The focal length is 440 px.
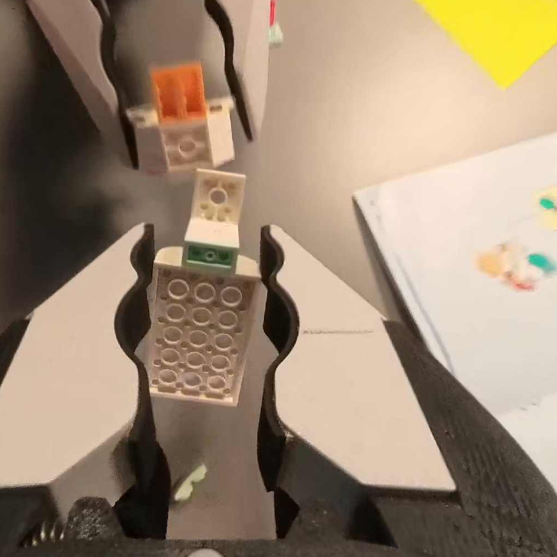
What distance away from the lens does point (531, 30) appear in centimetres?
30.0

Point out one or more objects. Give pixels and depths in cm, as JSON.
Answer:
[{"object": "white body plate", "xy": [201, 336], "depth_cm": 13.9}, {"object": "yellow paper square", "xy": [496, 10], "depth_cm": 29.5}, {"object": "small white hinge plate", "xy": [217, 201], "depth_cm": 14.5}]

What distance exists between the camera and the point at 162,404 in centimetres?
18.6

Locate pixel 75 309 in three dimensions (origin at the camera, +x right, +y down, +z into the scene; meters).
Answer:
(-0.046, 0.007, 0.092)

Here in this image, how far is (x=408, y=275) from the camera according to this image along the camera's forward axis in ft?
0.760

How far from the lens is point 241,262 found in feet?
0.440

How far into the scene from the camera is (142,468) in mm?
74

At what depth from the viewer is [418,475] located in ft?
0.228

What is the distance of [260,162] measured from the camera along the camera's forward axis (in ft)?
0.734

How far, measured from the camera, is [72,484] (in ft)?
0.200
